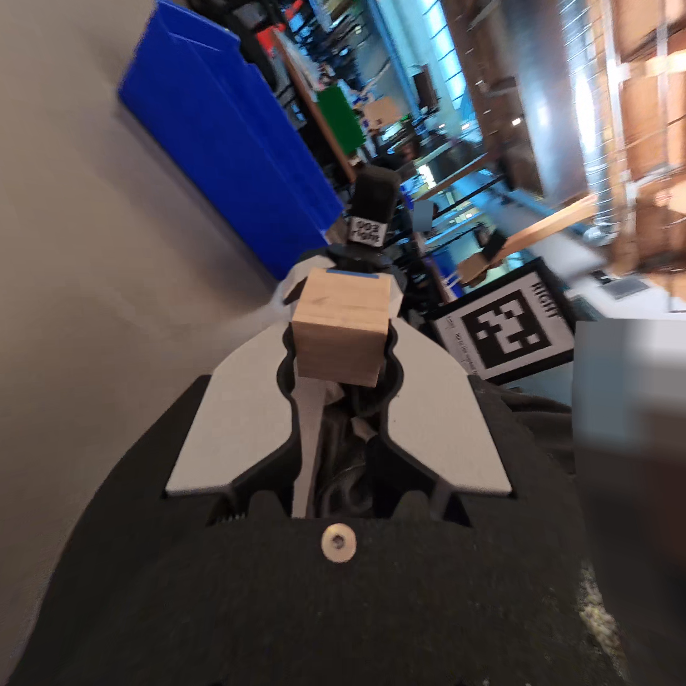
1. How far is the wooden cube at (342, 327) to the grey table at (93, 297)?
0.21 metres
2. What distance is the point at (383, 29) from the camera at?
4.46 metres
3. How far is the wooden cube at (342, 327) from where the picture was taken?
0.11 metres
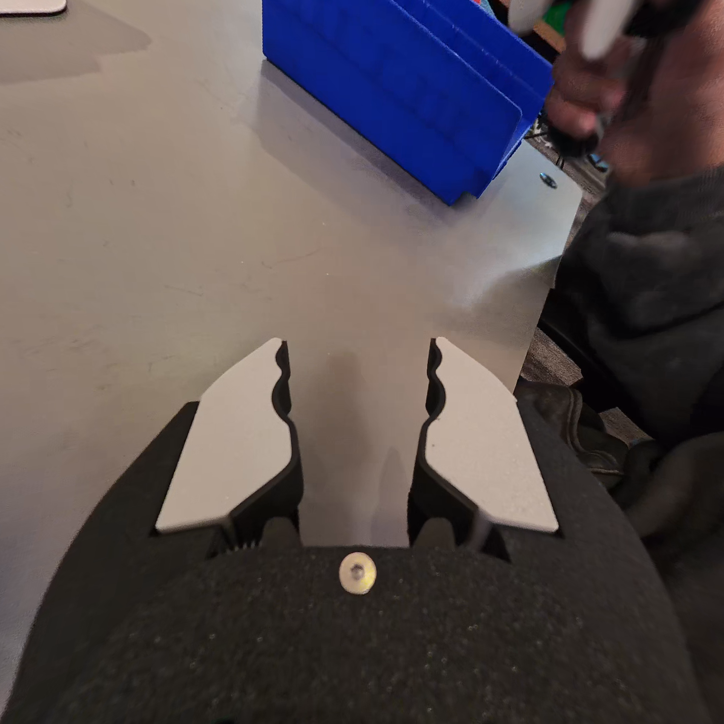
4. How far is the point at (569, 381) to the point at (148, 460)?
1.65 metres
5. What distance is the wide grey tabletop at (195, 235) from the camera at?
0.21 metres
6. How far is the point at (148, 460) from where the picture was taken?
0.07 metres
